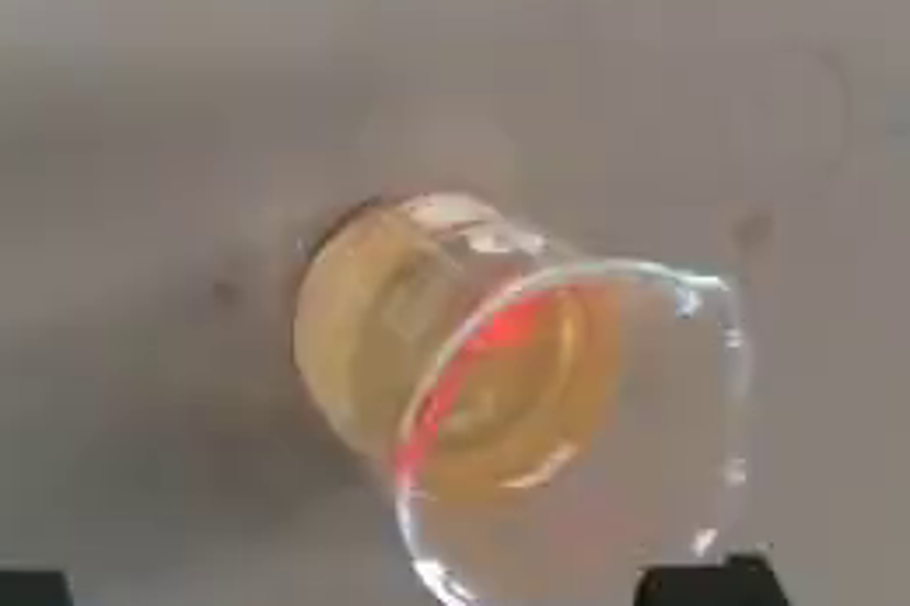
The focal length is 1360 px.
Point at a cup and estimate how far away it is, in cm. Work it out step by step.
Location: (544, 397)
Opposite edges: (295, 349), (744, 496)
Size in pixels = sqrt((744 - 295)**2 + (496 - 349)**2) = 472 px
Physical size ~ 11.1 cm
Depth = focal length * physical size / size in pixels = 1360 * 11.1 / 472 = 32.0 cm
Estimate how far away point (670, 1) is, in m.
0.36
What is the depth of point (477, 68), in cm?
34.4
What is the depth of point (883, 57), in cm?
38.5
